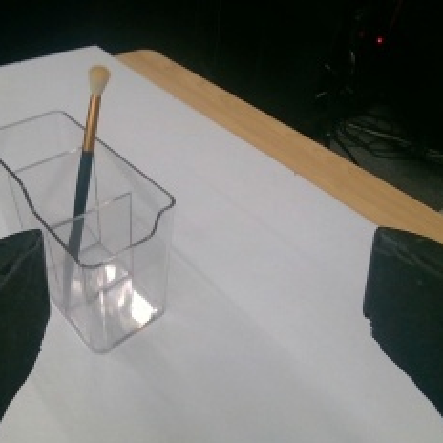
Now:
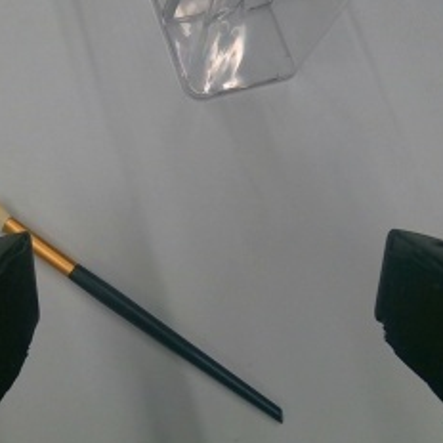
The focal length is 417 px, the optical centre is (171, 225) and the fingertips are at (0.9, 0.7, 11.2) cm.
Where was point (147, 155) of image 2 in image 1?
[78, 409]
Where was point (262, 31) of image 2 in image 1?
[133, 290]
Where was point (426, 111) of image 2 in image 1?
[262, 299]
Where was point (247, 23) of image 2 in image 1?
[121, 289]
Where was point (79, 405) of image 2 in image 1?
out of view
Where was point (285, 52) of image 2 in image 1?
[152, 299]
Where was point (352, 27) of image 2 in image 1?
[190, 266]
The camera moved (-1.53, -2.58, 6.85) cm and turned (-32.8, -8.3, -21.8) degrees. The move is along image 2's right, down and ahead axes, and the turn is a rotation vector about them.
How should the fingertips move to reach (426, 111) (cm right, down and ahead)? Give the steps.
Match in image 1: (262, 299)
Lens distortion: small
Without the rotation = (262, 299) rotated by (32.8, 8.3, 21.8) degrees = (344, 100)
Shift in x = 344 - 426 = -82 px
Pixels from centre = 344 - 171 = 173 px
Depth = (focal length * move right - pixels from centre * move ahead) / shift = (417 * (-1.53) - 173 * 6.85) / (-82) = (-638.01 - 1185.05) / (-82) = -1823.06 / (-82) = 22.2 cm
Right of the camera ~ 13.7 cm
Down from the camera ~ -6.1 cm
From the fingertips = (right, down, depth) - fingertips = (13.7, -6.1, 22.2) - (0.9, 0.7, 11.2) = (12.8, -6.8, 11.0) cm
Between the fingers? no
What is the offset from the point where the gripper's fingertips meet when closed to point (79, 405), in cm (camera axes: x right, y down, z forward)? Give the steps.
Match in image 1: out of view, so can't triangulate
Depth by eye ~ 16.7 cm
Right of the camera = (x - centre x) * depth / focal length = (79 - 171) * 16.7 / 417 = -3.7 cm
Down from the camera = (y - centre y) * depth / focal length = (405 - 225) * 16.7 / 417 = 7.2 cm
From the fingertips = (right, down, depth) - fingertips = (-3.7, 7.2, 16.7) - (0.9, 0.7, 11.2) = (-4.6, 6.5, 5.5) cm
Between the fingers? no
